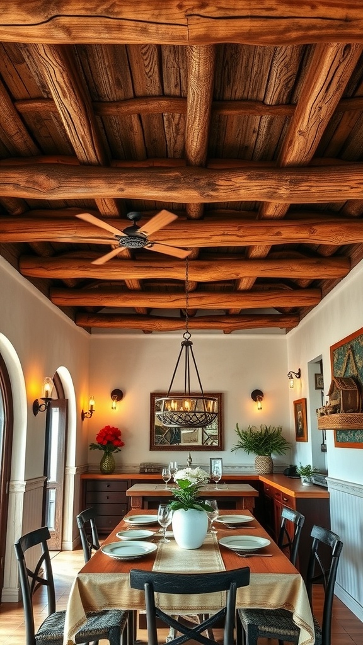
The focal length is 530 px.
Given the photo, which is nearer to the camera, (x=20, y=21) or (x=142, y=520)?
(x=20, y=21)

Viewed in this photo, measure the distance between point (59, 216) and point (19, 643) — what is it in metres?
3.11

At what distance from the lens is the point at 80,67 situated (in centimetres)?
265

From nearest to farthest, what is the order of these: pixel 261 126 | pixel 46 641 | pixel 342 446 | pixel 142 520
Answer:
1. pixel 46 641
2. pixel 261 126
3. pixel 142 520
4. pixel 342 446

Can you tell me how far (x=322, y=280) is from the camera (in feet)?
18.4

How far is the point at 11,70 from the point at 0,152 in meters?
0.79

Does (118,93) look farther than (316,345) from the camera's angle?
No

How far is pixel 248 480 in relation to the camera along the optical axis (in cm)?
696

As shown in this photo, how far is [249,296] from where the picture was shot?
19.3ft

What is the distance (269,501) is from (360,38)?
18.3 feet

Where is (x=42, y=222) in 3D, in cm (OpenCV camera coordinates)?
(-106, -77, 401)

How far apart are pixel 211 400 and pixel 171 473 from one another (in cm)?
64

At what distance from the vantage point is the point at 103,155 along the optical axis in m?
3.20

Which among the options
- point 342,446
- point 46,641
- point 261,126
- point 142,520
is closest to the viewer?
point 46,641

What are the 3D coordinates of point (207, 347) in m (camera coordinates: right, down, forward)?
(0.39, 0.37, 7.79)

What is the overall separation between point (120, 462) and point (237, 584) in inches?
219

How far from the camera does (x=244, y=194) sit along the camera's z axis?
10.7 feet

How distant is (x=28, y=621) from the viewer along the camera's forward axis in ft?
8.84

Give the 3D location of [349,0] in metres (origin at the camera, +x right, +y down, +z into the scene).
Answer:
(0.63, -1.20, 1.96)

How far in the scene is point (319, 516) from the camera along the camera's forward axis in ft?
17.0

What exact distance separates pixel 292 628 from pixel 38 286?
3.86 m

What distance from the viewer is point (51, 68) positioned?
2369mm
